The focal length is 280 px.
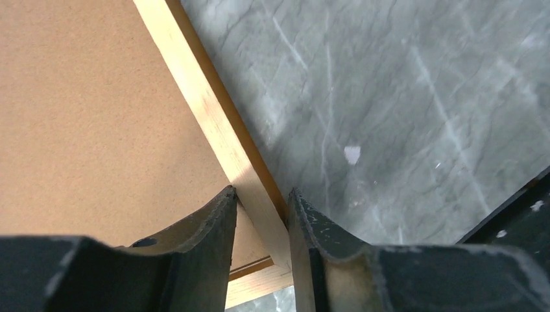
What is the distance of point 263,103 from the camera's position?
15.0 cm

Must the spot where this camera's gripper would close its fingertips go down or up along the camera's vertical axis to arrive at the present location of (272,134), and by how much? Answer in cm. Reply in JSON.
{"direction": "up", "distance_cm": 3.0}

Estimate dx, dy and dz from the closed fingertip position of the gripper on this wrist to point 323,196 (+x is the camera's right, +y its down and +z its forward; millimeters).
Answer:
(33, 4, 5)

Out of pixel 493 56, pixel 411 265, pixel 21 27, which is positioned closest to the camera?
pixel 411 265

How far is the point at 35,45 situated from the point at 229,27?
10.7 cm

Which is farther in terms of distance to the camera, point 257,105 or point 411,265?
point 257,105

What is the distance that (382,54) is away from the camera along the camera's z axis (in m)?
0.135

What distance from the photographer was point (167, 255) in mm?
53

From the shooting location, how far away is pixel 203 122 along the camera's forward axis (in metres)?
0.137

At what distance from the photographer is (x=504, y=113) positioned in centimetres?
13.1

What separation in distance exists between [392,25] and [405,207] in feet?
0.300

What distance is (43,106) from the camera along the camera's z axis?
15.8 centimetres

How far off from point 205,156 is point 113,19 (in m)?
0.085

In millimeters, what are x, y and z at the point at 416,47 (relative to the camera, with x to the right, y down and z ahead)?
(68, -52, 132)

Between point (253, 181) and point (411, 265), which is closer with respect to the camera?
point (411, 265)

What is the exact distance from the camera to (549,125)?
5.06 inches

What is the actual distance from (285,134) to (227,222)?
6.0 cm

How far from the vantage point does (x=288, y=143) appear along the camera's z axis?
15.2 centimetres

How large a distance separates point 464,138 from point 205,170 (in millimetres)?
133

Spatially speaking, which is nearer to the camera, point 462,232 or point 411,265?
point 411,265

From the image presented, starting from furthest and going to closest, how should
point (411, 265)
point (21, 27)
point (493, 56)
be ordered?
point (21, 27) > point (493, 56) > point (411, 265)

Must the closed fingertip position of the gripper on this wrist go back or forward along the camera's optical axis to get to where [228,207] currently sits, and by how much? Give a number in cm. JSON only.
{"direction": "back", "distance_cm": 3.5}

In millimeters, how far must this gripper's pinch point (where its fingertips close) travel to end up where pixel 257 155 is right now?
19

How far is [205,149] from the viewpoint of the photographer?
0.152 metres

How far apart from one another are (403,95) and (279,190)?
80mm

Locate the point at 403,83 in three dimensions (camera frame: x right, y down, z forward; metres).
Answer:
(0.063, -0.036, 0.136)

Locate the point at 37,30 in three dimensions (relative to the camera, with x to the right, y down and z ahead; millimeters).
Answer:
(-127, -69, 149)
